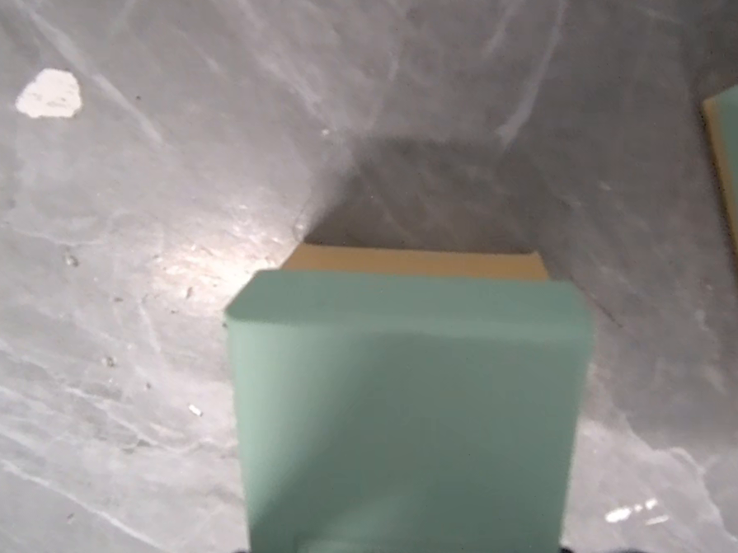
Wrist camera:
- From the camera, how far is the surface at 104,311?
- 12.4 cm.
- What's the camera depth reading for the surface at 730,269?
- 10.6 cm.
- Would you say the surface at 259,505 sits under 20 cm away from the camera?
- Yes.
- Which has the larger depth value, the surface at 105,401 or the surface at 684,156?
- The surface at 105,401.
